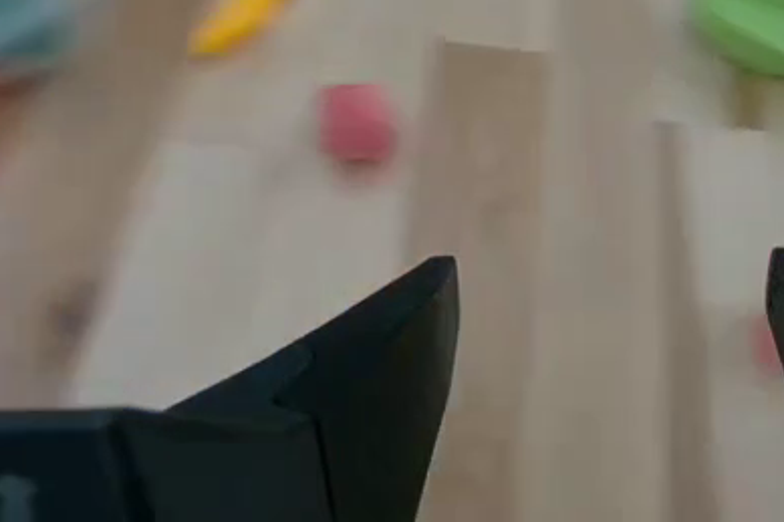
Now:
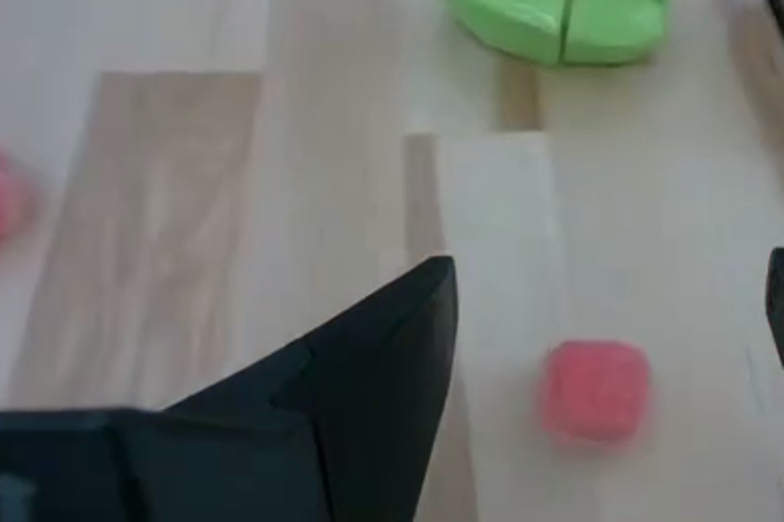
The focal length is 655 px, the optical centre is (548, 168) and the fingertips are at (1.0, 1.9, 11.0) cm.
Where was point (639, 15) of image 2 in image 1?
out of view
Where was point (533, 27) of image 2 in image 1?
[772, 49]
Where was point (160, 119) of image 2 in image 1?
[479, 83]
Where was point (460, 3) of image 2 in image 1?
[714, 23]
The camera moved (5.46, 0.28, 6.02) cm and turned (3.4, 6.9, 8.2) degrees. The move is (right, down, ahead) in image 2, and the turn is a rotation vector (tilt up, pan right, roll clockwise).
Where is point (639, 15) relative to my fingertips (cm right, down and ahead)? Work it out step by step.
Same point in image 1: out of view, so can't triangulate
Estimated depth: about 20.5 cm
Right of the camera = (x - centre x) * depth / focal length = (639 - 548) * 20.5 / 655 = 2.8 cm
Down from the camera = (y - centre y) * depth / focal length = (15 - 168) * 20.5 / 655 = -4.8 cm
From the fingertips = (right, down, depth) - fingertips = (2.8, -4.8, 20.5) - (1.0, 1.9, 11.0) = (1.8, -6.7, 9.5) cm
Would the fingertips close on that exact spot? no
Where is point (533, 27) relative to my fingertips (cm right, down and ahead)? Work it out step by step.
Same point in image 1: (772, 49)
Lens distortion: small
Corrected for the turn = (772, 49) rotated by (-3.4, -6.9, -8.2) degrees = (670, 68)
Shift in x = 670 - 533 = 137 px
Pixels from centre = 670 - 548 = 122 px
Depth = (focal length * move right - pixels from centre * move ahead) / shift = (655 * 5.46 - 122 * 6.02) / 137 = (3576.3 - 734.44) / 137 = 2841.86 / 137 = 20.7 cm
Right of the camera = (x - centre x) * depth / focal length = (533 - 548) * 20.7 / 655 = -0.5 cm
Down from the camera = (y - centre y) * depth / focal length = (27 - 168) * 20.7 / 655 = -4.5 cm
From the fingertips = (right, down, depth) - fingertips = (-0.5, -4.5, 20.7) - (1.0, 1.9, 11.0) = (-1.5, -6.4, 9.7) cm
Would the fingertips close on that exact spot? no
